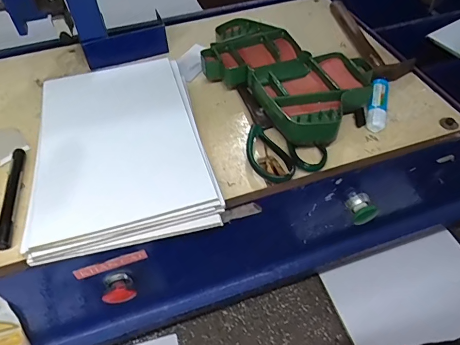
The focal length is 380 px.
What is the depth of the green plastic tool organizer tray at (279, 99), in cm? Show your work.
Edge pixels: (216, 28), (340, 123)
Physical span ≈ 23.2 cm
Span in pixels = sqrt((340 - 216)^2 + (123 - 28)^2) = 156 px
Depth = focal length * physical span / span in pixels = 380 * 23.2 / 156 = 56.5 cm
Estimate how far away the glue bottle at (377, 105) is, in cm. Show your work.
Edge pixels: (379, 78), (375, 133)
Physical span ≈ 7.6 cm
Span in pixels = sqrt((379 - 375)^2 + (133 - 78)^2) = 55 px
Depth = focal length * physical span / span in pixels = 380 * 7.6 / 55 = 52.5 cm
